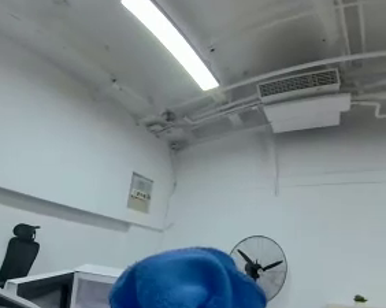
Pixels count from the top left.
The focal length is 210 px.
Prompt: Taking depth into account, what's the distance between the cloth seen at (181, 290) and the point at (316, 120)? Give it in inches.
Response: 115.9

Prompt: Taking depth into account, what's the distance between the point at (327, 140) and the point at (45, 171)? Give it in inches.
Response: 136.7

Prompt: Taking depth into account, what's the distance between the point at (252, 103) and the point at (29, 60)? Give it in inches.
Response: 110.6

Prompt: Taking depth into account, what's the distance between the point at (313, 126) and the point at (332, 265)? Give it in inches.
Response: 67.7

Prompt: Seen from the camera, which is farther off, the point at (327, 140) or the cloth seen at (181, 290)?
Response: point at (327, 140)

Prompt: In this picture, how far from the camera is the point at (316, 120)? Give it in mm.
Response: 2529

